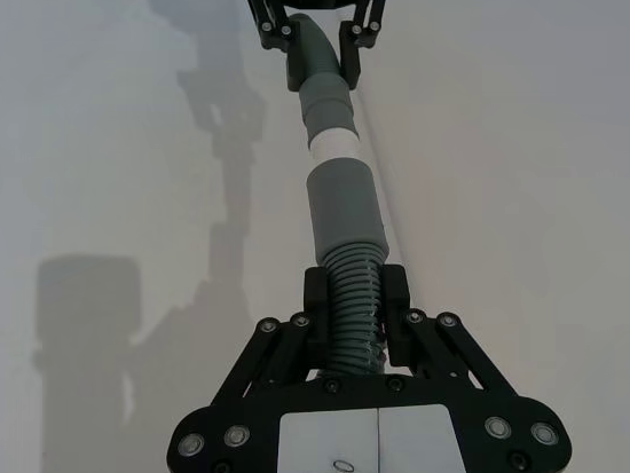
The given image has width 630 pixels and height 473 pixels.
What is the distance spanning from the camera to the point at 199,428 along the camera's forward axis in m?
0.108

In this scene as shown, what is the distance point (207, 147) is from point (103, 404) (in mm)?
211

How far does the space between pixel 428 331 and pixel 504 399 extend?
0.109 feet

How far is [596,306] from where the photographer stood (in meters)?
0.433

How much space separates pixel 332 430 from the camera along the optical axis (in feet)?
0.332

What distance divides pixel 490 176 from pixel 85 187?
0.428 meters

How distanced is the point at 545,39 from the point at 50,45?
0.506m

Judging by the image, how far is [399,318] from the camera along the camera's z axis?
147mm

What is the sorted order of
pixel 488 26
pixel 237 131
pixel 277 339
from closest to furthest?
pixel 277 339
pixel 237 131
pixel 488 26

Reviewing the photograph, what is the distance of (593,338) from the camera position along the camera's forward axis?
429 millimetres

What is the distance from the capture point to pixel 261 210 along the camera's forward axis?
388mm

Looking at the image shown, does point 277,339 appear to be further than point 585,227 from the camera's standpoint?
No

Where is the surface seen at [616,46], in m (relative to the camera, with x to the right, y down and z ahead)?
(0.334, -0.211, 0.475)

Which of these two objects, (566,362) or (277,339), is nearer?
(277,339)

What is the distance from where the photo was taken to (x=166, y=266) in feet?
1.035

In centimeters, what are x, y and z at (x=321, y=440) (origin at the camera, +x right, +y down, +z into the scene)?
(0.1, 4.5, 10.0)

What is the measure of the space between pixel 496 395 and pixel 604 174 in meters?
0.435

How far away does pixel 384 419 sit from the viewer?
0.102 meters

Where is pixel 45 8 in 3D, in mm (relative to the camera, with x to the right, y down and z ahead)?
(-211, -178, 358)

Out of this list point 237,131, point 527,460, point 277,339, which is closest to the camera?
point 527,460

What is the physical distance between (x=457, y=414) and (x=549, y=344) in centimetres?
41.2

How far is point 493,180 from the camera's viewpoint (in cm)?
52.6

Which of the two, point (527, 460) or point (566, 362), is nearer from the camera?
point (527, 460)
